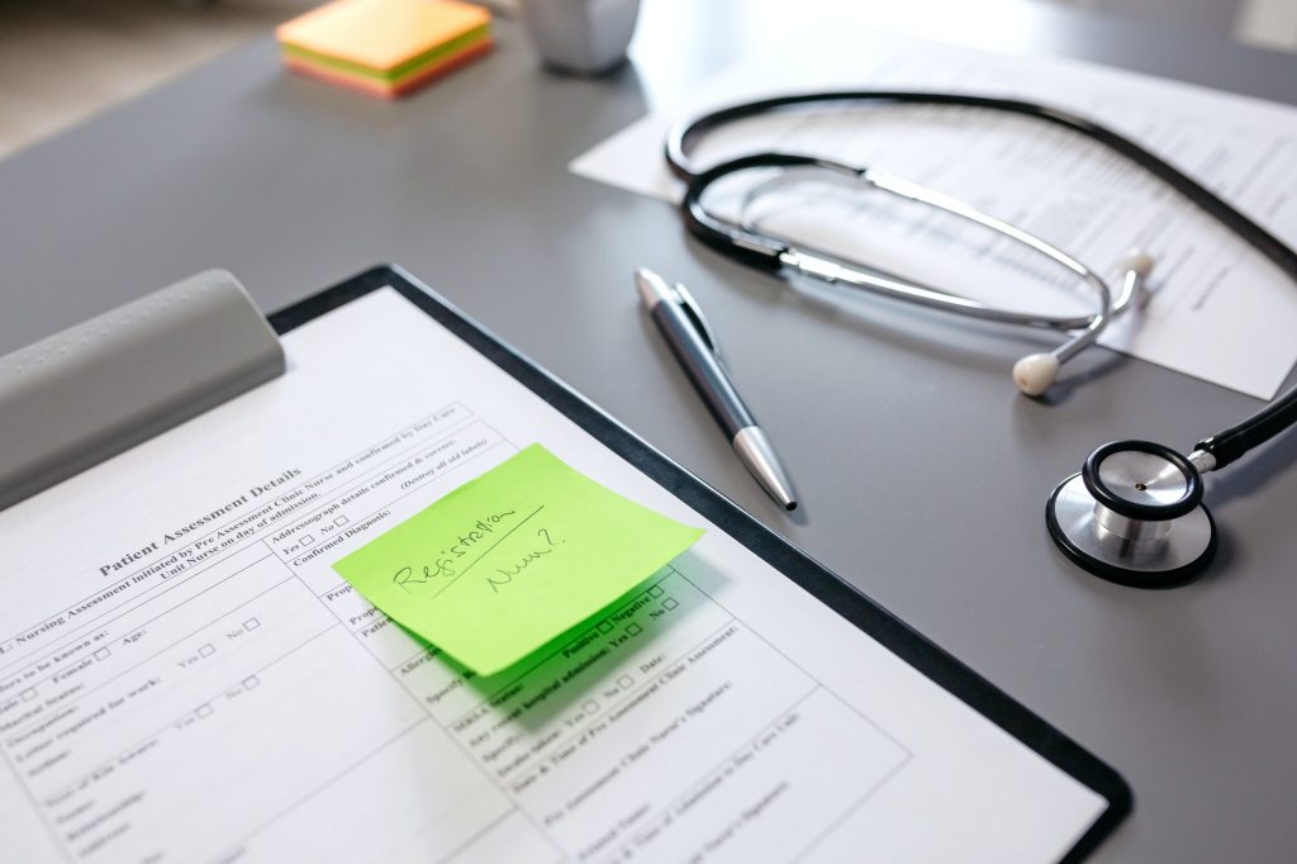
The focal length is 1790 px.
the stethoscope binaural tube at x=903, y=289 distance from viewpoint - 0.620m
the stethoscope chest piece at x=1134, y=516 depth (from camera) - 0.512m
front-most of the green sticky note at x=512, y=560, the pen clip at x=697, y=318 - the green sticky note
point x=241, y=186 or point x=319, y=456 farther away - point x=241, y=186
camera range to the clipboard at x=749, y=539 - 0.533m
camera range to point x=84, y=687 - 0.500m
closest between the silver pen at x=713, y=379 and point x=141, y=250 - the silver pen at x=713, y=379
